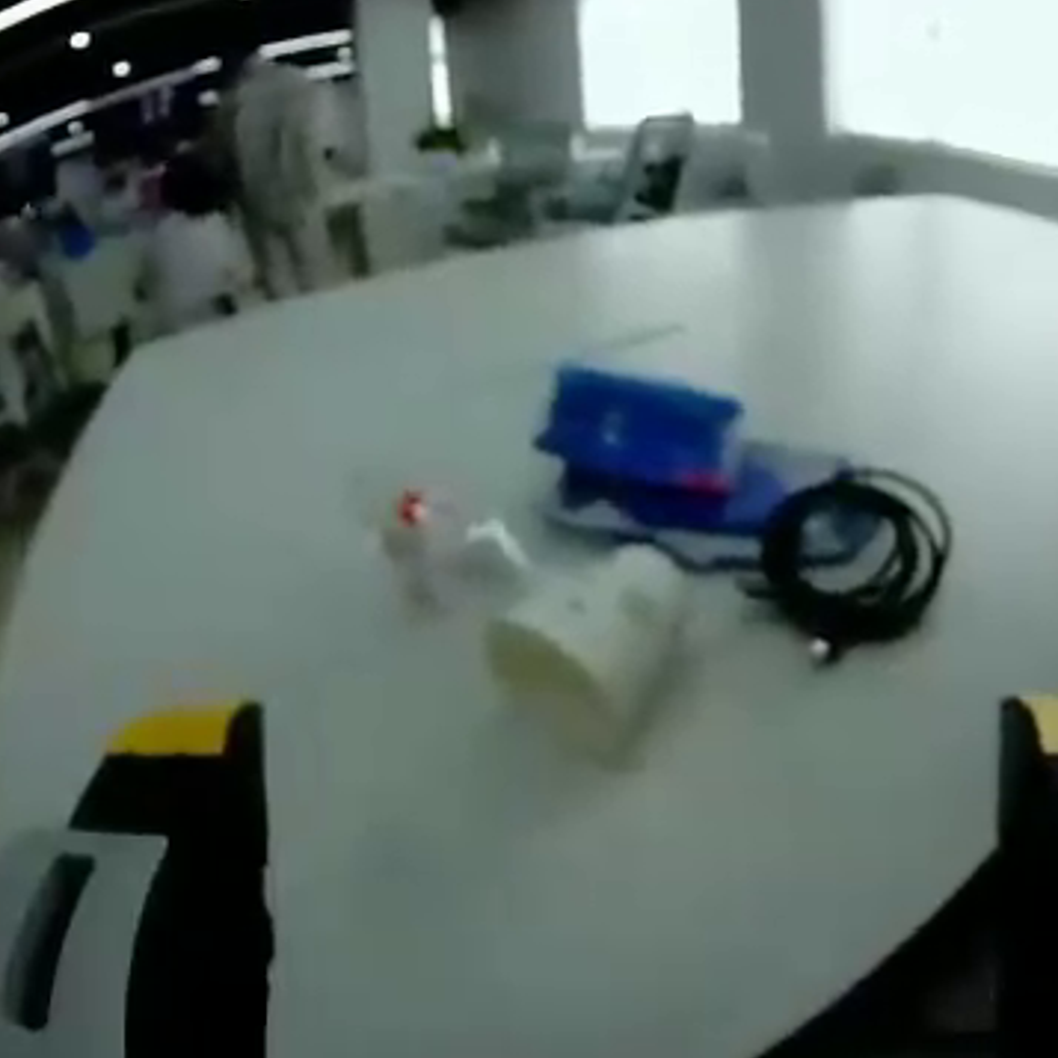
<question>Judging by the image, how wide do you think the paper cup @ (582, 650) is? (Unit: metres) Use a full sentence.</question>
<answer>To fit around the paper cup @ (582, 650), the fingers should spread 0.067 m.</answer>
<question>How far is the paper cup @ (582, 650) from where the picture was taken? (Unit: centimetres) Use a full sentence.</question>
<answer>From where the picture was taken, the paper cup @ (582, 650) is about 23.5 cm away.</answer>
